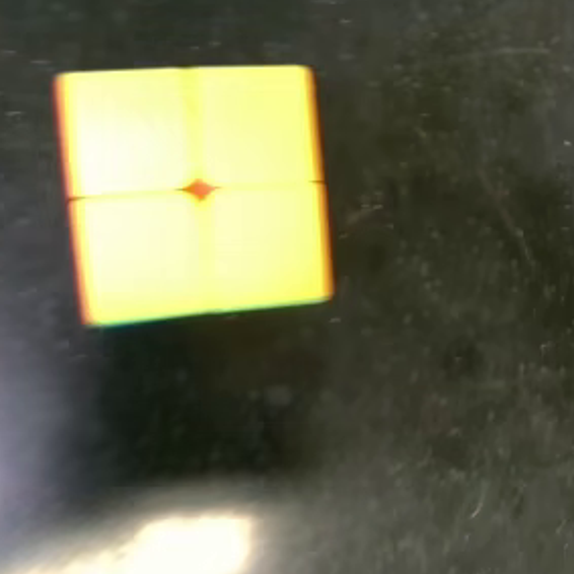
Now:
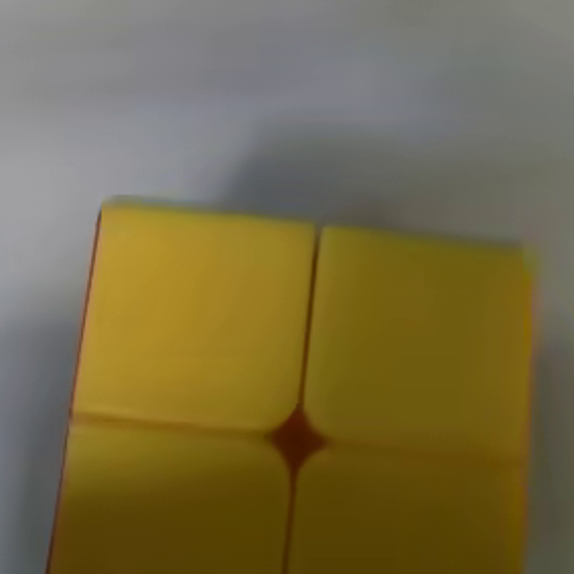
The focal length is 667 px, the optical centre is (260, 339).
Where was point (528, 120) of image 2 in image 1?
out of view
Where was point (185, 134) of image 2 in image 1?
out of view
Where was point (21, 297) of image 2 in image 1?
out of view
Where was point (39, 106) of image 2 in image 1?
out of view
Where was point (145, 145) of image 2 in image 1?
out of view
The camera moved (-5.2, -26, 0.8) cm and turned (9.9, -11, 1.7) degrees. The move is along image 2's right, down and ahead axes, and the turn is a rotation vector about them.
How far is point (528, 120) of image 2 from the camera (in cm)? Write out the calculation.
In image 1: out of view, so can't triangulate
Depth ≈ 20.3 cm
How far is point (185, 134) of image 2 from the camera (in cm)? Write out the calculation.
In image 1: out of view, so can't triangulate
Depth ≈ 20.2 cm
